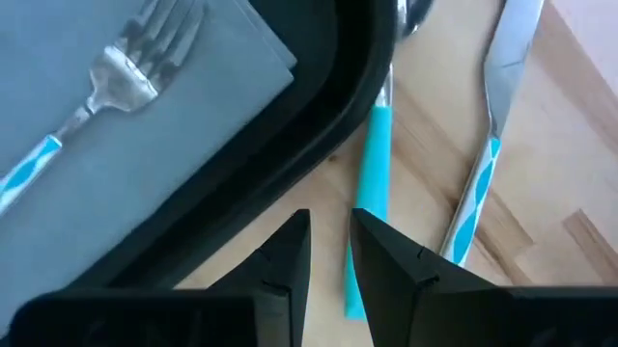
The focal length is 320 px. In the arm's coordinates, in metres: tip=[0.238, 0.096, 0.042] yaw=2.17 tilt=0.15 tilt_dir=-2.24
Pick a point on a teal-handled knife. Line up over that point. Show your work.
Teal-handled knife: pixel (483, 165)
Going straight down, the gripper lands at: (333, 188)
Error right in the picture ~ 0.074 m
Error up in the picture ~ 0.012 m
Picture right, in the arm's axes = (cos(yaw), sin(yaw)) = (cos(2.17), sin(2.17)) = (-0.564, 0.826)
Picture up, in the arm's axes = (-sin(yaw), cos(yaw)) = (-0.826, -0.564)
Move = error right * picture right + error up * picture up = 0.074 * (-0.564, 0.826) + 0.012 * (-0.826, -0.564) = (-0.052, 0.054) m
New position = tip + move = (0.238, 0.096) + (-0.052, 0.054) = (0.186, 0.150) m
Distance to move = sqrt((-0.052)**2 + 0.054**2) = 0.075 m
Lined up to begin with (within 0.02 m)? 0.075 >= 0.02, so no
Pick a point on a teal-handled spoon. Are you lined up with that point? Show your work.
Teal-handled spoon: pixel (376, 153)
Going straight down, the gripper lands at: (333, 188)
Error right in the picture ~ 0.020 m
Error up in the picture ~ 0.019 m
Picture right, in the arm's axes = (cos(yaw), sin(yaw)) = (cos(2.17), sin(2.17)) = (-0.564, 0.826)
Picture up, in the arm's axes = (-sin(yaw), cos(yaw)) = (-0.826, -0.564)
Move = error right * picture right + error up * picture up = 0.020 * (-0.564, 0.826) + 0.019 * (-0.826, -0.564) = (-0.027, 0.006) m
New position = tip + move = (0.238, 0.096) + (-0.027, 0.006) = (0.211, 0.102) m
Distance to move = sqrt((-0.027)**2 + 0.006**2) = 0.028 m
Lined up (within 0.02 m)? 0.028 >= 0.02, so no
